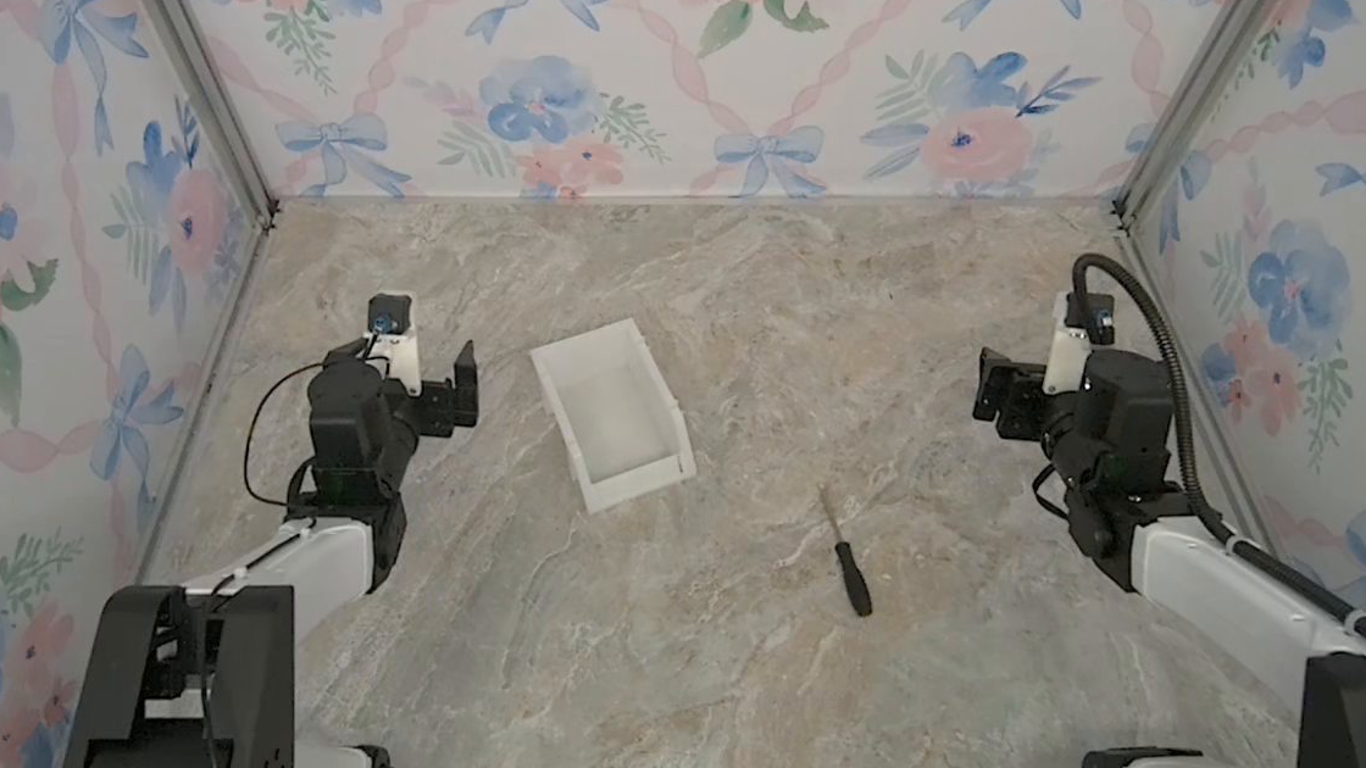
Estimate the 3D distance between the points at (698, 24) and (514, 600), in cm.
66.3
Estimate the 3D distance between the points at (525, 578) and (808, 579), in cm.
28.2
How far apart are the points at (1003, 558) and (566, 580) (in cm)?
44.0
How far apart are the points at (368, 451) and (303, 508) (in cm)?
6.9
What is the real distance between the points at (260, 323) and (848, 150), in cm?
77.6
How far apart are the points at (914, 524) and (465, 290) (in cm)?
58.9
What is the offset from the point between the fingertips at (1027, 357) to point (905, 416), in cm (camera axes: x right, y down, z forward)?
-8.5, 7.4, 12.3
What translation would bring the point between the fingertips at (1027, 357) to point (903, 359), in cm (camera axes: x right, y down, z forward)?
-7.4, 1.3, 17.3
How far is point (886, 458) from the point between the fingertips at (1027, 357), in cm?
18.8
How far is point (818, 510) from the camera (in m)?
0.953
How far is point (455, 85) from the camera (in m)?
1.123
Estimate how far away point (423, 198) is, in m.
1.260
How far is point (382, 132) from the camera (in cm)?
117.5
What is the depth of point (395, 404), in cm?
79.3
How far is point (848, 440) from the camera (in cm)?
100.3
